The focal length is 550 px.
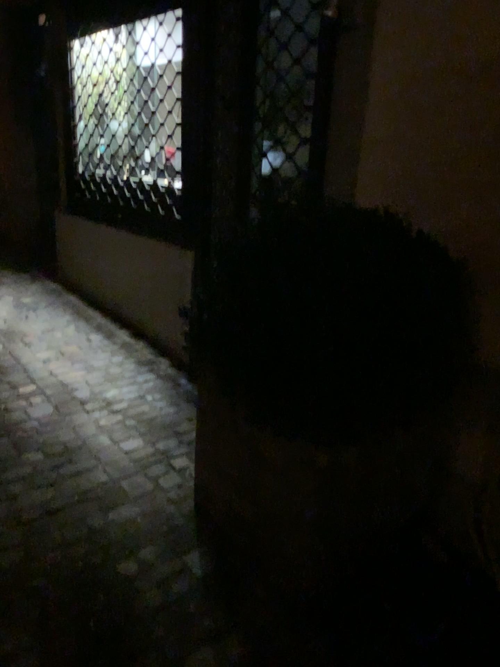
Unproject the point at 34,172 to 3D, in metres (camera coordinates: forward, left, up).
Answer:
(4.25, 1.66, 1.19)

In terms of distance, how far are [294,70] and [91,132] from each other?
77.0 inches

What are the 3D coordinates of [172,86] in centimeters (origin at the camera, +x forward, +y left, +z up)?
(282, 40, 123)

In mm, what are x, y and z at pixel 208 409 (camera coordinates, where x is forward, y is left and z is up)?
(1702, 126, -257)

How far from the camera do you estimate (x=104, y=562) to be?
171cm

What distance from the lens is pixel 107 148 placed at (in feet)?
11.7

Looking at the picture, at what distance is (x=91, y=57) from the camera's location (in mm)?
3529

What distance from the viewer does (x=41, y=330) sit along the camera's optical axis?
333 cm

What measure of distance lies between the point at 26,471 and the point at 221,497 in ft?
2.70

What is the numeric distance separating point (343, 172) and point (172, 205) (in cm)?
126

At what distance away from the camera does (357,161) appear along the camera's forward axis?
203 cm

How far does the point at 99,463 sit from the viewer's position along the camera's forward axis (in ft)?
7.12

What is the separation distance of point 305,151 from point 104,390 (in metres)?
1.50

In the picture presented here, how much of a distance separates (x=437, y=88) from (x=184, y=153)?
1.44 m

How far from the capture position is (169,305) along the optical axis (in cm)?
317

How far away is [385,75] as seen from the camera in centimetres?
187

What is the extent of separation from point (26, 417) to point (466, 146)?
6.81ft

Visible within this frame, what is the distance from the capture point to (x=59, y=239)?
14.5ft
